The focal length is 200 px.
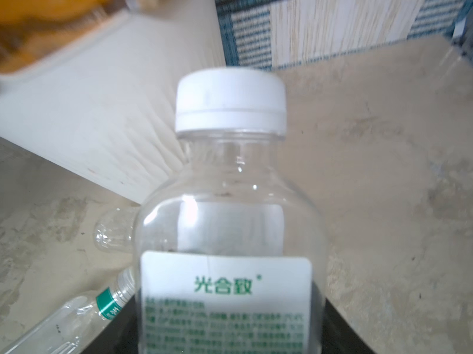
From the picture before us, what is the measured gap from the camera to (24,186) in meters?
0.42

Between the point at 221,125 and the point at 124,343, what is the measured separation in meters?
0.07

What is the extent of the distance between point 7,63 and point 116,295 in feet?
0.80

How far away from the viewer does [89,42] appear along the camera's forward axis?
10.2cm

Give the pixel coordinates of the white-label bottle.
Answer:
[229,220]

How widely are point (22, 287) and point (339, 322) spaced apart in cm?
47.4

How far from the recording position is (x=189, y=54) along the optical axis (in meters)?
0.15

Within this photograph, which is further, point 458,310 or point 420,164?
point 420,164

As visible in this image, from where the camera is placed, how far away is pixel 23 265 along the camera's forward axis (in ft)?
1.08

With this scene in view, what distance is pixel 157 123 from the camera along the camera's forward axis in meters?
0.16

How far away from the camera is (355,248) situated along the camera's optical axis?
25.4 cm

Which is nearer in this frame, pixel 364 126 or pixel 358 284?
pixel 358 284

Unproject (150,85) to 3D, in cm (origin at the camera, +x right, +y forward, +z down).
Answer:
(-6.2, 13.8, -6.1)

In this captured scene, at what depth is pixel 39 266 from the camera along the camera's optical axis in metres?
0.32

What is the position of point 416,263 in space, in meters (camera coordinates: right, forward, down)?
(0.204, 0.238, 0.092)

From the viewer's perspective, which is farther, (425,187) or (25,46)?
(425,187)

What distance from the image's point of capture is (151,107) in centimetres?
15.0

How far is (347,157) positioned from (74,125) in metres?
0.33
